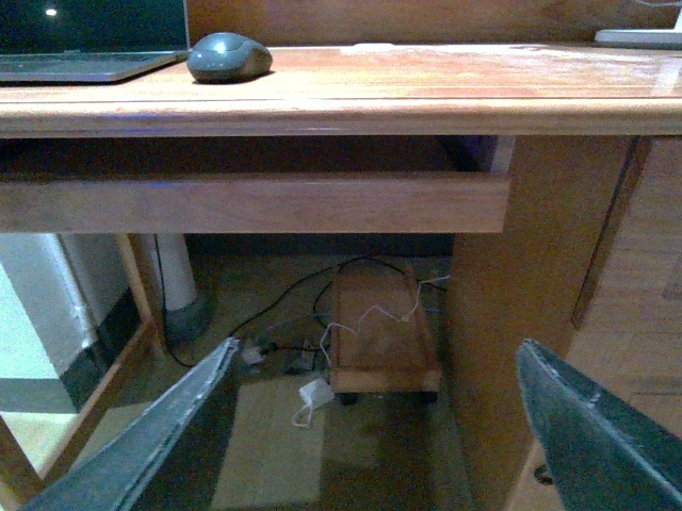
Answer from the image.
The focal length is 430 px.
(1) If you stretched a string from the point at (664, 142) straight to the white adapter at (314, 394), how long would it be? Report lengths in centimetres. Format: JSON
Solution: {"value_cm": 81.4}
(2) quick q: the point at (664, 142) farther from cam than the small wooden trolley at (383, 334)? Format: JSON
Solution: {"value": false}
(3) Distance between the point at (660, 393) and the small wooden trolley at (383, 334) please
Report lengths in centimetres. Format: JSON
Solution: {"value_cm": 60.0}
